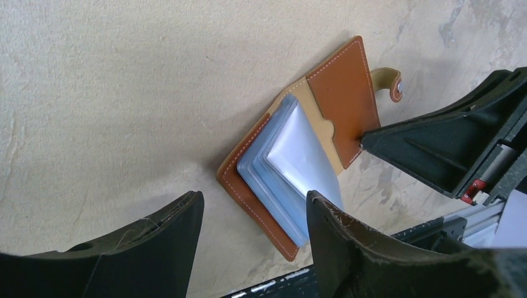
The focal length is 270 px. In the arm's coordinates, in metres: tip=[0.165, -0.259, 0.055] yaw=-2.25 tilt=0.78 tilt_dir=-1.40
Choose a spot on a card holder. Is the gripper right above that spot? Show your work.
Card holder: pixel (334, 92)
Going straight down, the gripper lands at: (226, 177)
Error right in the picture ≈ 0.094 m
Error up in the picture ≈ 0.052 m
Picture right, in the arm's axes = (cos(yaw), sin(yaw)) = (cos(-2.25), sin(-2.25)) = (-0.628, -0.778)
Picture up, in the arm's axes = (-sin(yaw), cos(yaw)) = (0.778, -0.628)
Move = error right * picture right + error up * picture up = 0.094 * (-0.628, -0.778) + 0.052 * (0.778, -0.628) = (-0.019, -0.106) m
Goal = tip + move = (0.165, -0.259) + (-0.019, -0.106) = (0.146, -0.365) m
Distance to move = sqrt((-0.019)^2 + (-0.106)^2) = 0.108 m
Lined up (within 0.02 m)? 0.108 >= 0.02, so no
